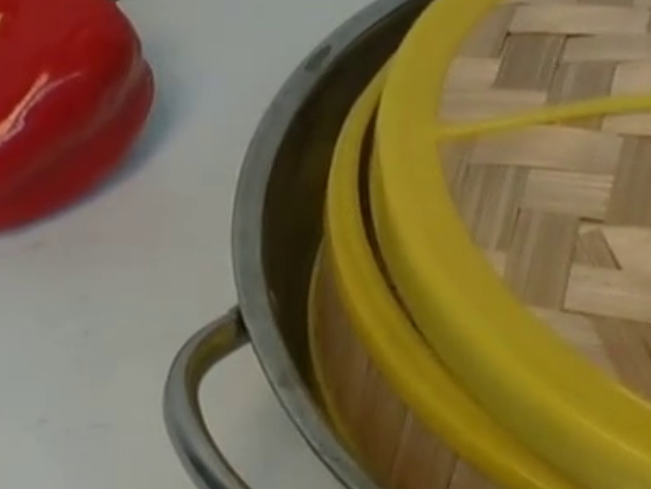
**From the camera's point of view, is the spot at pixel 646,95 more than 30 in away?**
no

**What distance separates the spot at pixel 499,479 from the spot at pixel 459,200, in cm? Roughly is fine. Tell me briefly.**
distance from the spot at pixel 499,479 to the spot at pixel 459,200 is roughly 7 cm

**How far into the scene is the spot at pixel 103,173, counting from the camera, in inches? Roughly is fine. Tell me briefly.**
The camera is separated from the spot at pixel 103,173 by 20 in.

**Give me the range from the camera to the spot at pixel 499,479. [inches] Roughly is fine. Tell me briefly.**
In this image, the depth of the spot at pixel 499,479 is roughly 14 in.

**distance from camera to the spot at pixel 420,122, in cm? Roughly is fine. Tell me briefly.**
The range from the camera to the spot at pixel 420,122 is 39 cm.

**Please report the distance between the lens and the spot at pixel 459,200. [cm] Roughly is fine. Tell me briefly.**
The z-distance from the camera to the spot at pixel 459,200 is 37 cm.

